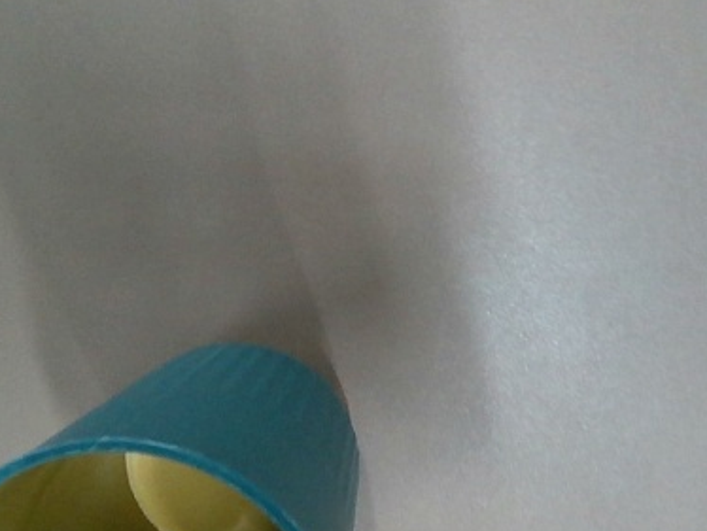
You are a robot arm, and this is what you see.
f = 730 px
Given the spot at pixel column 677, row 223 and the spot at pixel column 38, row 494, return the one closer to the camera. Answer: The spot at pixel column 38, row 494
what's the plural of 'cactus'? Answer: cacti or cactuses
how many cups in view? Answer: one
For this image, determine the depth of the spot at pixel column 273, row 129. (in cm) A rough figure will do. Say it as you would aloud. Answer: Twenty-two centimetres
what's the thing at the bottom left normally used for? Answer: holding drinks
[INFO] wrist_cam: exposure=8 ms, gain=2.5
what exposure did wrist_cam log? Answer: 8 ms
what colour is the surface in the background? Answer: grey
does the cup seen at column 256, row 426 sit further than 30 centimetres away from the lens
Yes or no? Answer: No
